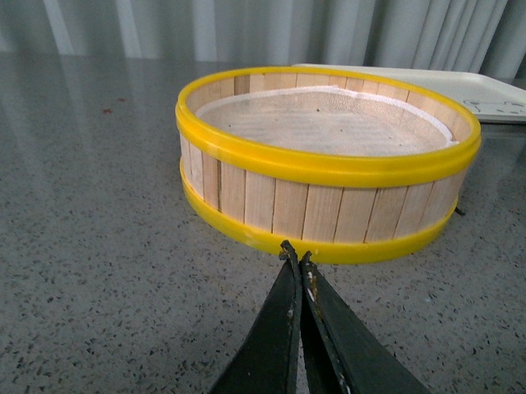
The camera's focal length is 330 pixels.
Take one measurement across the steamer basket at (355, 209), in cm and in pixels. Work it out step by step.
Physical size ≈ 17.5 cm
Edge pixels: (182, 149), (462, 181)
Size in pixels = √((462 - 182)² + (181 - 149)²) = 282 px
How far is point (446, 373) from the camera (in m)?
0.139
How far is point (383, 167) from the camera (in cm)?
16.0
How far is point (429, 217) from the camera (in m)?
0.193
